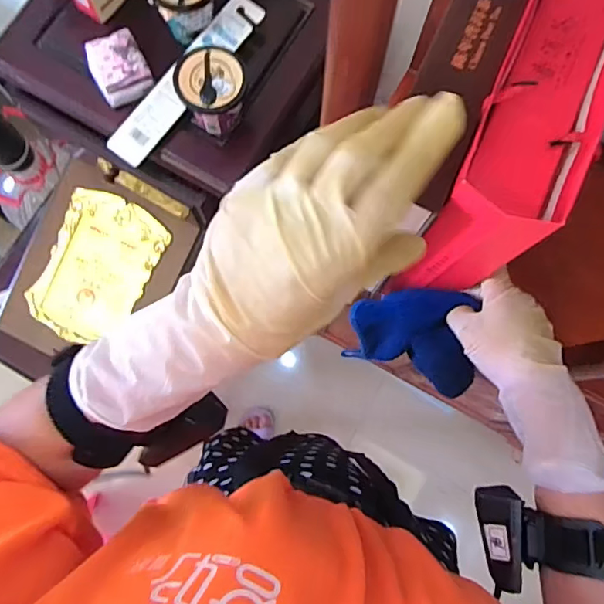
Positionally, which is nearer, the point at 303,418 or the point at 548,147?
the point at 548,147

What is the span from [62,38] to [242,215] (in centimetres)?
51.3

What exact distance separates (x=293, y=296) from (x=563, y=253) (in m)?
0.506

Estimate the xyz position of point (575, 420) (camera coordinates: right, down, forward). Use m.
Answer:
(0.193, 0.084, 0.362)

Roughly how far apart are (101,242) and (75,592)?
1.936ft

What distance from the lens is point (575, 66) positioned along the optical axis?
347 mm

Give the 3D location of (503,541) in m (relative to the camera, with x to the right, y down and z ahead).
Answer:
(0.148, 0.175, 0.374)

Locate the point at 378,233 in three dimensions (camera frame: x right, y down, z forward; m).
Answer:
(0.033, -0.029, 0.219)

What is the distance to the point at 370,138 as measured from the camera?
220 millimetres

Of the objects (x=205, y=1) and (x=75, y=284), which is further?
(x=75, y=284)

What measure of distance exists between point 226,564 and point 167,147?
46.4 centimetres

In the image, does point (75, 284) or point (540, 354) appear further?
point (75, 284)

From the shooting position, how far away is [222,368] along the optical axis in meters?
0.258

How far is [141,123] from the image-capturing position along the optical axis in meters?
0.554

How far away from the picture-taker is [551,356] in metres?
0.378

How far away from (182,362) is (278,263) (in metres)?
0.075

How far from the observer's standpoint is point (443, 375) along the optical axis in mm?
475

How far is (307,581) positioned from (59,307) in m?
0.645

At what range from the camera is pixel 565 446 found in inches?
13.93

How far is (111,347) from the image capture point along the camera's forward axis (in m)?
0.273

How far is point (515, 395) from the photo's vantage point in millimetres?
379

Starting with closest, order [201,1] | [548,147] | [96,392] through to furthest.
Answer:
[96,392] < [548,147] < [201,1]

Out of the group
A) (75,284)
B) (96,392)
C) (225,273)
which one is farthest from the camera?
(75,284)
